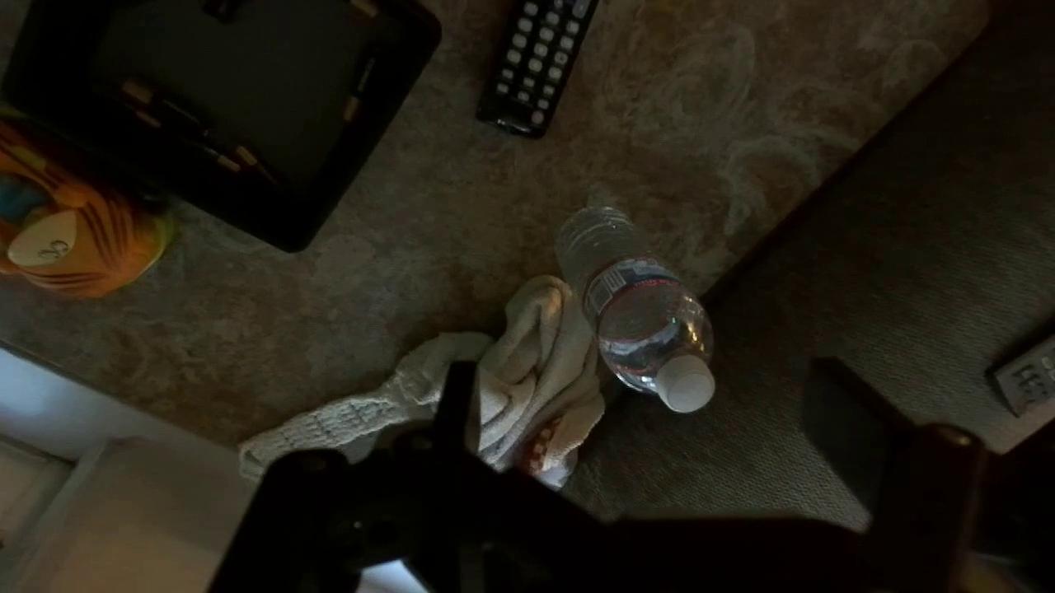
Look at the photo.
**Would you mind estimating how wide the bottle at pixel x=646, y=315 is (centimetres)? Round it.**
6 cm

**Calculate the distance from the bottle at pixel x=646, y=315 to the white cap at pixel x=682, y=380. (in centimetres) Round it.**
5 cm

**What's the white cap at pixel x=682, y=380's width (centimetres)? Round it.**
3 cm

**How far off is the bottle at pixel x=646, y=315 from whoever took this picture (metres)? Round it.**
0.33 m

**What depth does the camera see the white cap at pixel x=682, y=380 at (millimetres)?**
299 mm

